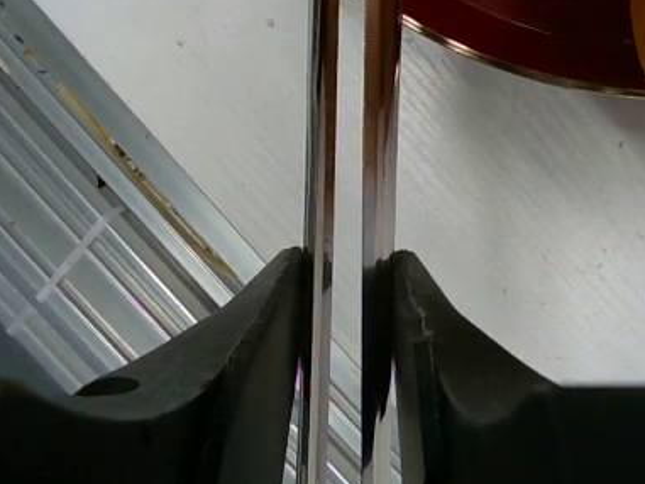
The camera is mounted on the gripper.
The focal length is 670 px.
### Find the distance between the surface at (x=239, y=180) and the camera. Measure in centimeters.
26.1 centimeters

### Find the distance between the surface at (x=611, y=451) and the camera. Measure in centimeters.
3.1 centimeters

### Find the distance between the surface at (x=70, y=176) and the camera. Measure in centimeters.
30.3 centimeters

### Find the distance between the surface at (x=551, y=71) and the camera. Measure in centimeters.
18.2 centimeters

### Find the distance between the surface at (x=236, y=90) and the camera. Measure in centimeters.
24.7 centimeters

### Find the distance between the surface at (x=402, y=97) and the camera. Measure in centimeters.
22.6 centimeters

